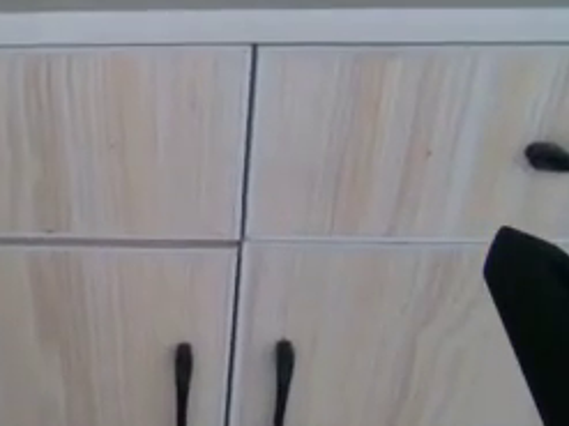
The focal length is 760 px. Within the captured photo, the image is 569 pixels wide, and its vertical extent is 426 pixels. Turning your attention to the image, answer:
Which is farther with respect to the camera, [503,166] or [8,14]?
[503,166]

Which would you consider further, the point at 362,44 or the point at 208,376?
the point at 208,376

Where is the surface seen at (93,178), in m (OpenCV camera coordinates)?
(-0.124, -0.022, 0.479)

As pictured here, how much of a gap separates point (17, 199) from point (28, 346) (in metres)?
0.137

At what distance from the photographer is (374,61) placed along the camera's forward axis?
462mm

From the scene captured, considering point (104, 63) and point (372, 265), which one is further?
point (372, 265)

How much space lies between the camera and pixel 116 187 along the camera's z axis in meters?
0.486

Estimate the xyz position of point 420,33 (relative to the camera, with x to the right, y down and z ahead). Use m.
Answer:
(0.072, -0.098, 0.451)

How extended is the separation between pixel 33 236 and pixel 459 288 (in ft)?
1.017

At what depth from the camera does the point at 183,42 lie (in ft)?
1.419

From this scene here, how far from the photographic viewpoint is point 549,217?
21.72 inches

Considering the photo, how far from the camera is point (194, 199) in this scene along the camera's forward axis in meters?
0.502

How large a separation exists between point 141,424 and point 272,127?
294mm

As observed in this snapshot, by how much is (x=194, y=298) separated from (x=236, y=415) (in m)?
0.135

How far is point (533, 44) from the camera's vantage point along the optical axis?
0.472 meters

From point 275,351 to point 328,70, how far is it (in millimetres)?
232

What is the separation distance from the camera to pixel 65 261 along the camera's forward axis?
0.513m

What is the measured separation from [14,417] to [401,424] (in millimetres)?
330

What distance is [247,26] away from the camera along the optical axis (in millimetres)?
435

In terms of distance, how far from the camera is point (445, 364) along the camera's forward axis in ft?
2.036

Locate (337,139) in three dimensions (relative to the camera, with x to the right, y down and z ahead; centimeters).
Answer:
(3.0, -4.5, 49.2)
